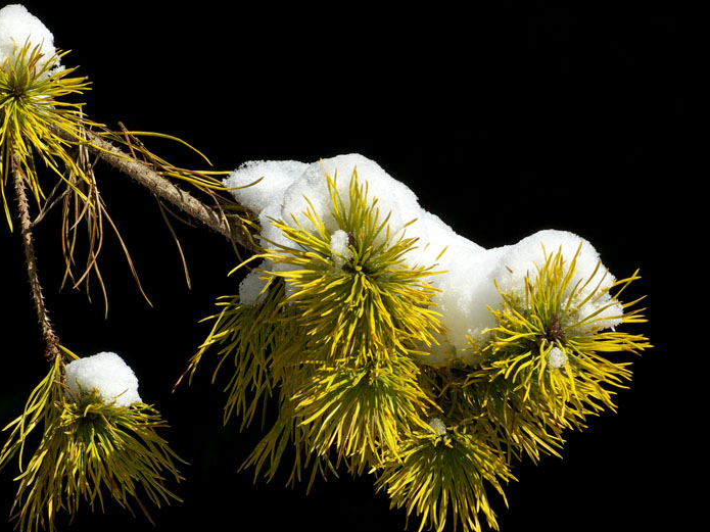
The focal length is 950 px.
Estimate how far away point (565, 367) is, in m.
0.481
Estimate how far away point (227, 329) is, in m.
0.557
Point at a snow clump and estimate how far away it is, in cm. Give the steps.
Pixel: (429, 248)
Opposite edges: (230, 175), (619, 322)
Span in pixels = sqrt((619 - 230)^2 + (322 - 175)^2) = 416 px
Physical span: about 22.5 cm
Depth = focal length * physical span / span in pixels = 950 * 22.5 / 416 = 51.4 cm
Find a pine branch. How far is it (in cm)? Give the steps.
Pixel: (33, 263)
Opposite edges: (12, 157), (51, 361)
Span in pixels = sqrt((51 - 12)^2 + (361 - 157)^2) = 208 px
Physical span: about 13.3 cm
Depth = focal length * physical span / span in pixels = 950 * 13.3 / 208 = 60.7 cm
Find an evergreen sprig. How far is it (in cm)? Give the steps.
Pixel: (387, 382)
Opposite edges: (209, 336), (623, 385)
Span in pixels = sqrt((623 - 209)^2 + (385 - 336)^2) = 417 px
Physical span: about 22.1 cm
Depth = focal length * physical span / span in pixels = 950 * 22.1 / 417 = 50.3 cm
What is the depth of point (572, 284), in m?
0.493
